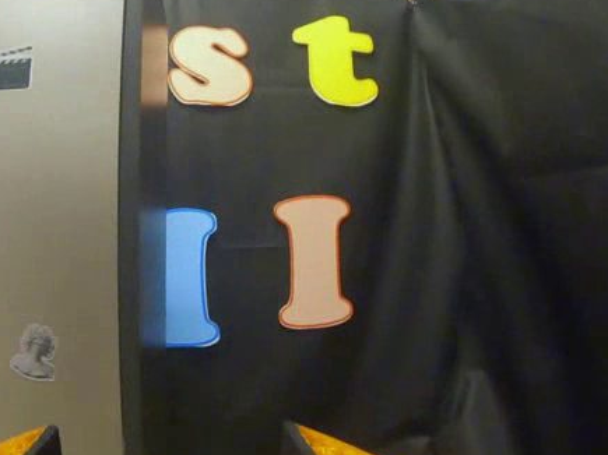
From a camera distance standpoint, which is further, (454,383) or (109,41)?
(454,383)

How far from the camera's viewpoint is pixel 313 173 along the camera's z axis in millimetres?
999

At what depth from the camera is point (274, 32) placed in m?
1.042

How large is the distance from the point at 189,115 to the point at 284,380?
687 millimetres

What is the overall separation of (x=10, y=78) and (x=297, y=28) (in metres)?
0.935

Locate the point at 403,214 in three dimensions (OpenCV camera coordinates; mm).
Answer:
(236, -36, 1035)

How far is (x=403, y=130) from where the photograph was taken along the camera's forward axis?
1.087 m

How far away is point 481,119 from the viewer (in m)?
0.887

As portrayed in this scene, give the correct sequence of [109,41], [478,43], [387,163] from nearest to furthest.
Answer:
[109,41]
[478,43]
[387,163]

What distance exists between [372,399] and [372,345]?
0.148 metres

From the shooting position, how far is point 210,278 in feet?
2.924

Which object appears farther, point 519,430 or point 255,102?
point 255,102

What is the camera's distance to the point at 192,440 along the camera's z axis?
84.0 centimetres

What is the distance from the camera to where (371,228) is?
102.2cm

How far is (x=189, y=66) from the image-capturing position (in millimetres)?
927

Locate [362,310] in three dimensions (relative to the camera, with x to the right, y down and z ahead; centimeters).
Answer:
(13.9, 20.8, 99.6)

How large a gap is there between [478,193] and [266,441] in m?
0.764

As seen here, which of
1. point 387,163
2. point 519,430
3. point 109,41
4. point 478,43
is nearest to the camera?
point 109,41

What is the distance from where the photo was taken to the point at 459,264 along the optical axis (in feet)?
3.235

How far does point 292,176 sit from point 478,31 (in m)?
0.585

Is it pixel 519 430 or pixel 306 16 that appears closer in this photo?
pixel 519 430

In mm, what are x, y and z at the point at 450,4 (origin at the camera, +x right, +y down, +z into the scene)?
(415, -618, 962)

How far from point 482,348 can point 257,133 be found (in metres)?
0.730
